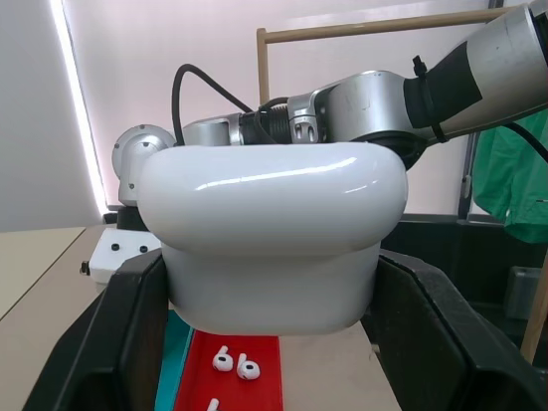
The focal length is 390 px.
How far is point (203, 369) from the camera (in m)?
0.329
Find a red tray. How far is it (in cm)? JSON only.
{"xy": [251, 403], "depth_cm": 29.2}
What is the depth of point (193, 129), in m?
0.323
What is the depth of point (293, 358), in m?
0.340
